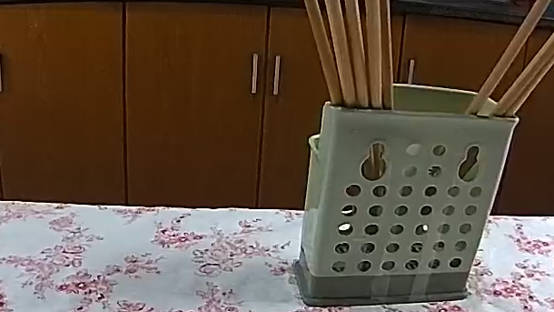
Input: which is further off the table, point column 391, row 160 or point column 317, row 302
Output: Point column 391, row 160.
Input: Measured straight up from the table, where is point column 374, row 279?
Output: 1.8 cm.
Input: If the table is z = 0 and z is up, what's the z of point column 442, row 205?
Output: 7.6 cm.
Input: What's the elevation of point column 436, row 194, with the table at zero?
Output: 8.4 cm.
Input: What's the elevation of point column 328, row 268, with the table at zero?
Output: 2.7 cm.
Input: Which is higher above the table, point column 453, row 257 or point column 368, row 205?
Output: Point column 368, row 205.
